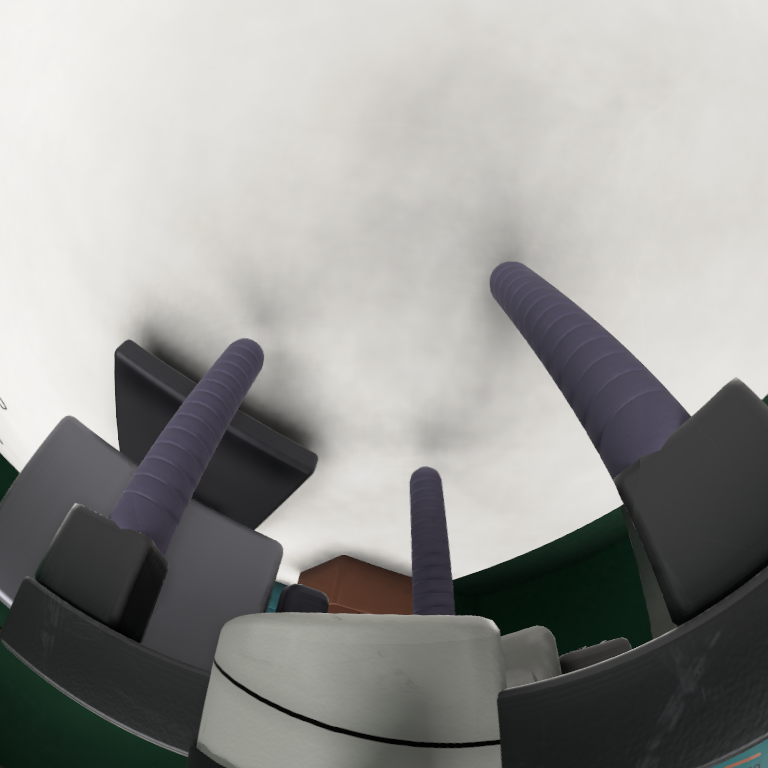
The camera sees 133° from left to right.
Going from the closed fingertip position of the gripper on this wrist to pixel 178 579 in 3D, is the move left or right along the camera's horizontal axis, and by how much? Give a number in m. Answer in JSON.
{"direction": "left", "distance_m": 0.087}

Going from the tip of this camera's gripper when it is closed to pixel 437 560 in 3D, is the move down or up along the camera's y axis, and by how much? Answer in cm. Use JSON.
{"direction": "down", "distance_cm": 7.5}

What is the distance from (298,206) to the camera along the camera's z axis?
111 millimetres

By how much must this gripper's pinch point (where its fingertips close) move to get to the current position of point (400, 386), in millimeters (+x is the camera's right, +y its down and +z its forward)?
(4, 4, 19)

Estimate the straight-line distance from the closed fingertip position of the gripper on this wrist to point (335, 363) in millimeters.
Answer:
31

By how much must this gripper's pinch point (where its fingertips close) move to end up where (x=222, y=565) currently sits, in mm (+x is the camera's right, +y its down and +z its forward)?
(-73, 81, -24)

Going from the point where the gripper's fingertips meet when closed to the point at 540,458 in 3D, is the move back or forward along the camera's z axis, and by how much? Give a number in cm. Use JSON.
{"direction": "forward", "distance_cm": 4.1}

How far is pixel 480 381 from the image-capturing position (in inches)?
6.00

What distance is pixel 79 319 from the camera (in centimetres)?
15.7

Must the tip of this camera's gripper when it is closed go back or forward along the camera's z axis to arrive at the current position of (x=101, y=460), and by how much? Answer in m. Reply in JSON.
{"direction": "back", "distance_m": 0.034}

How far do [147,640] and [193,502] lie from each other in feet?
0.221

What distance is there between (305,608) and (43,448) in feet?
0.443

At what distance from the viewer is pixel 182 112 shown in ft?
0.278

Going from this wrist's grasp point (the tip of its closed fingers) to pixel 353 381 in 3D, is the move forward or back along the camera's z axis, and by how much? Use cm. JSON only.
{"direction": "forward", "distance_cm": 2.1}

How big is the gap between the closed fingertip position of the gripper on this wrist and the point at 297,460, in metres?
0.070

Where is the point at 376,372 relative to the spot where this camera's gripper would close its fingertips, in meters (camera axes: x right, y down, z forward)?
(-0.007, -0.003, 0.016)

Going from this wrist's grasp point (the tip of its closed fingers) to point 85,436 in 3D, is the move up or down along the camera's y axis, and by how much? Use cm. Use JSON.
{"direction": "down", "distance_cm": 2.7}

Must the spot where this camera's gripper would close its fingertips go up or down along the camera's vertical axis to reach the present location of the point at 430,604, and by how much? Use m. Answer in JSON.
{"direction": "down", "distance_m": 0.086}

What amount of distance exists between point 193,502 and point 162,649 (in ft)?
0.226

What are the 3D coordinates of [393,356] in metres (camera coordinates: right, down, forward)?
(0.004, -0.012, 0.150)
